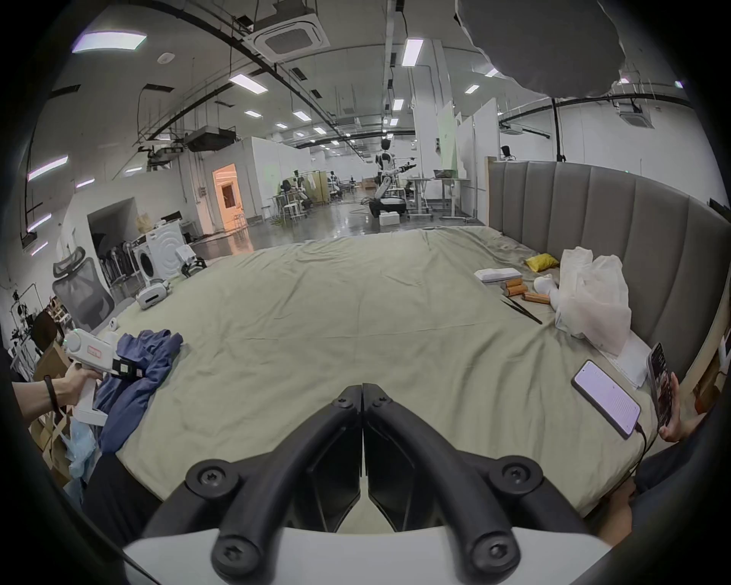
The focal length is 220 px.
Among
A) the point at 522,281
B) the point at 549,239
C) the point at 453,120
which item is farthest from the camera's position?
the point at 453,120

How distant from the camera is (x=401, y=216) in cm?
381.4

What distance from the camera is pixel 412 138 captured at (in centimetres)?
594.6

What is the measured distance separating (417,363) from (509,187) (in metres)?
0.883

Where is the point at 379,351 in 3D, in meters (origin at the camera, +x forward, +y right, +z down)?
(0.369, 0.024, 0.103)

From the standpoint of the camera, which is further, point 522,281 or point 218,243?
point 218,243

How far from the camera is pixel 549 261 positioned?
0.528m

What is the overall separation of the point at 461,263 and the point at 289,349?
555 mm

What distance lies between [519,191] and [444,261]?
47.5 centimetres

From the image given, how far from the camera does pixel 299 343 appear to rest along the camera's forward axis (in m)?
0.408

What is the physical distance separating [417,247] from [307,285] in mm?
450

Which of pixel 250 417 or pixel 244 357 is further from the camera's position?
pixel 244 357

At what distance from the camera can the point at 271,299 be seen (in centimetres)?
57.8

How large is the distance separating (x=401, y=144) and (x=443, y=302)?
24.888ft

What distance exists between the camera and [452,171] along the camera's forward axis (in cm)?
313.6

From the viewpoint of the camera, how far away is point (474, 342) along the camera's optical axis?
1.160 ft

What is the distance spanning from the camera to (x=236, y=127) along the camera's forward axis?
5023 millimetres

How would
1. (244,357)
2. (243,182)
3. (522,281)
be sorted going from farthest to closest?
(243,182) > (522,281) > (244,357)

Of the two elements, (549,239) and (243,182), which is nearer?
(549,239)

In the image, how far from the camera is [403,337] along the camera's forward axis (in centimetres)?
39.4

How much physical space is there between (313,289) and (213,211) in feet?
26.560

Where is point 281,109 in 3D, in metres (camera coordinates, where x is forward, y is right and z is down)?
(5.152, -2.797, -6.105)

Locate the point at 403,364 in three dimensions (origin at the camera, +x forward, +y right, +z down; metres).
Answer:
(0.339, 0.061, 0.117)
